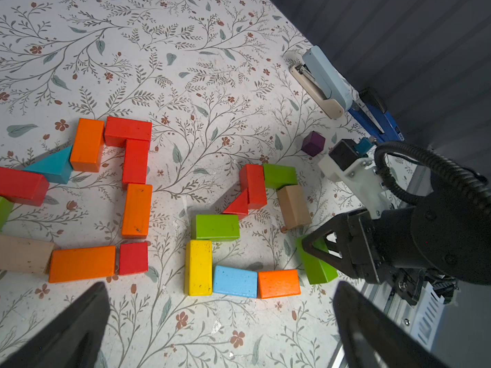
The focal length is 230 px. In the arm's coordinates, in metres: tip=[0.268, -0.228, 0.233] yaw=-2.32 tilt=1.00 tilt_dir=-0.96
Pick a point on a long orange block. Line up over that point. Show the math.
Long orange block: at (88, 142)
Going straight down, the gripper lands at: (163, 295)
Gap right in the image ≈ -0.115 m
Gap up in the image ≈ 0.159 m
Image right, in the arm's axes = (cos(yaw), sin(yaw)) = (cos(-2.32), sin(-2.32)) = (-0.681, -0.732)
Image up, in the arm's axes = (-sin(yaw), cos(yaw)) = (0.732, -0.681)
Move = gap right × image right + gap up × image up = -0.115 × (-0.681, -0.732) + 0.159 × (0.732, -0.681) = (0.195, -0.024) m
Target = tip + move = (0.268, -0.228) + (0.195, -0.024) = (0.463, -0.252) m
Length of the move = √(0.195² + (-0.024)²) = 0.196 m
Lined up already (within 0.02 m)? 0.196 ≥ 0.02, so no
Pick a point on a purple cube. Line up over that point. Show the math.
Purple cube: at (315, 141)
Going straight down, the gripper lands at: (163, 295)
Gap right in the image ≈ 0.246 m
Gap up in the image ≈ 0.234 m
Image right, in the arm's axes = (cos(yaw), sin(yaw)) = (cos(-2.32), sin(-2.32)) = (-0.681, -0.732)
Image up, in the arm's axes = (-sin(yaw), cos(yaw)) = (0.732, -0.681)
Move = gap right × image right + gap up × image up = 0.246 × (-0.681, -0.732) + 0.234 × (0.732, -0.681) = (0.004, -0.339) m
Target = tip + move = (0.268, -0.228) + (0.004, -0.339) = (0.272, -0.567) m
Length of the move = √(0.004² + (-0.339)²) = 0.339 m
Lined up already (within 0.02 m)? 0.339 ≥ 0.02, so no
